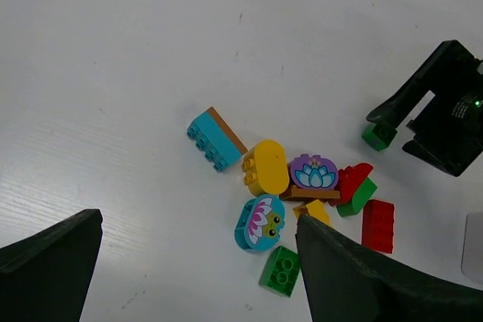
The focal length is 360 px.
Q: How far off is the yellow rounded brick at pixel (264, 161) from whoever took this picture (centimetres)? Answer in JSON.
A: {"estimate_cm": 39.7}
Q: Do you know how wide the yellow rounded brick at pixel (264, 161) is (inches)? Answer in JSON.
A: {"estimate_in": 1.8}
